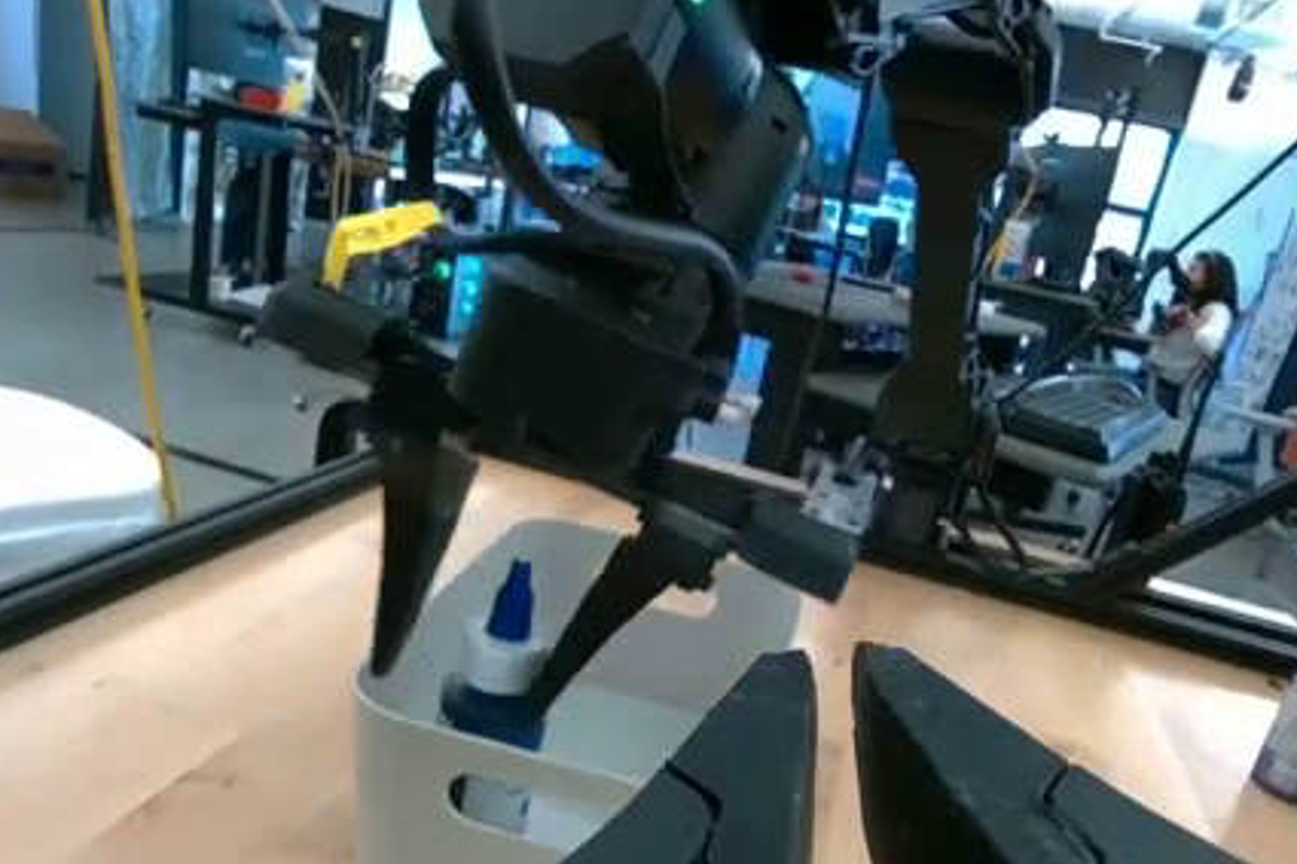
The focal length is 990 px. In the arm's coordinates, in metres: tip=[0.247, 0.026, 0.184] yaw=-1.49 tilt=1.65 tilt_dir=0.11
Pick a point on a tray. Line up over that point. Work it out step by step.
Tray: at (437, 780)
Where the gripper would land: below the picture
Offset right in the picture ~ -0.073 m
Offset up in the picture ~ 0.165 m
Picture right, in the arm's axes = (cos(yaw), sin(yaw)) = (cos(-1.49), sin(-1.49)) = (0.081, -0.997)
Picture up, in the arm's axes = (-sin(yaw), cos(yaw)) = (0.997, 0.081)
Move = offset right * picture right + offset up * picture up = -0.073 * (0.081, -0.997) + 0.165 * (0.997, 0.081) = (0.159, 0.086) m
Target = tip + move = (0.247, 0.026) + (0.159, 0.086) = (0.406, 0.112) m
Length of the move = sqrt(0.159**2 + 0.086**2) = 0.181 m
Lined up before moving (within 0.02 m)? 0.181 >= 0.02, so no
